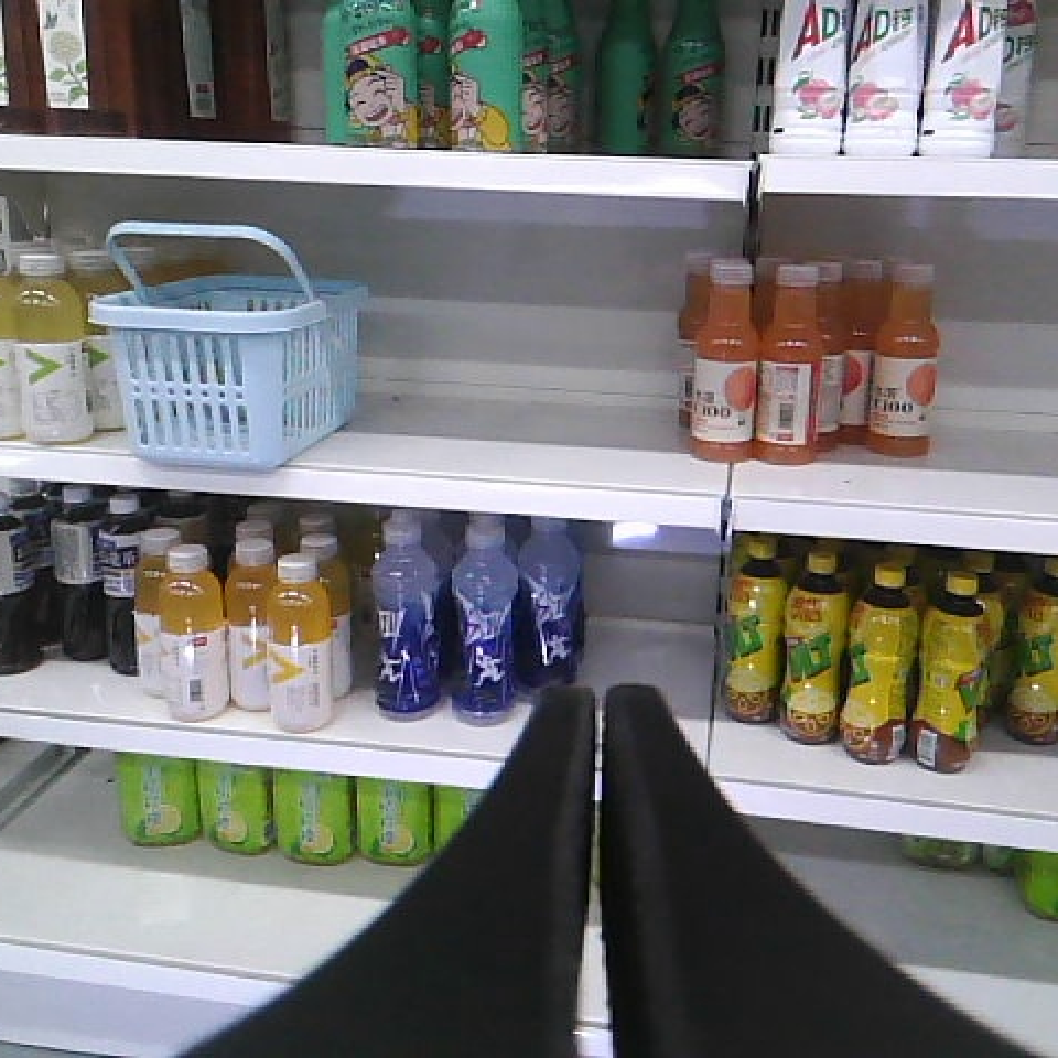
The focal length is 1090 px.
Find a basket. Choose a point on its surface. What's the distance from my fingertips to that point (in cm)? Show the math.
Where the fingertips would meet: pixel (595, 768), depth ≈ 12.0 cm
Basket: pixel (236, 364), depth ≈ 98.7 cm
Ahead = object depth - fingertip depth = 98.7 - 12.0 = 86.7 cm
Right of the fingertips ≈ -32.3 cm
Down from the fingertips ≈ -15.0 cm
Straight-line distance = sqrt(ahead^2 + right^2 + down^2) = sqrt(86.7^2 + (-32.3)^2 + (-15.0)^2) = 93.7 cm
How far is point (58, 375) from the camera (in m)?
1.07
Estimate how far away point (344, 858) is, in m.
1.34
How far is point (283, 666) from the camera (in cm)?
111.9
